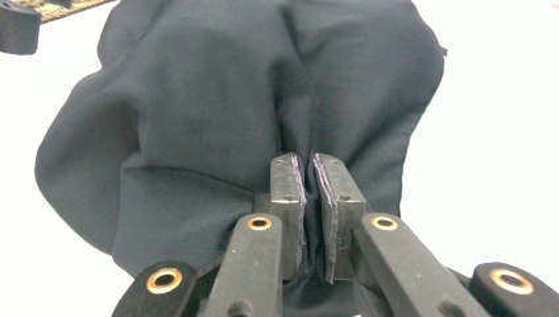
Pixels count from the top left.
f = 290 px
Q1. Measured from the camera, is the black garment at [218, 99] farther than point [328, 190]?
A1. yes

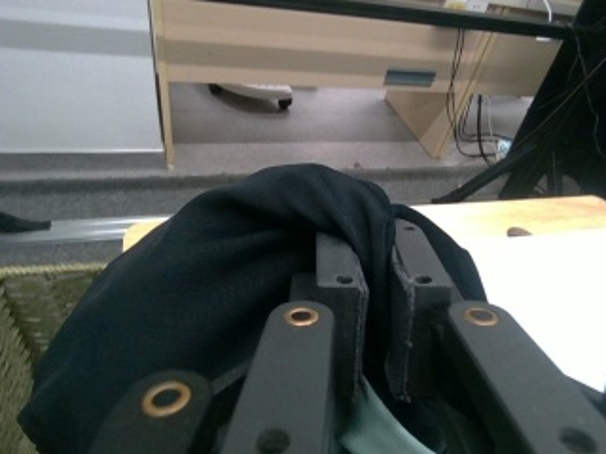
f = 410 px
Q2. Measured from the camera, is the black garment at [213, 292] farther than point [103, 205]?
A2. no

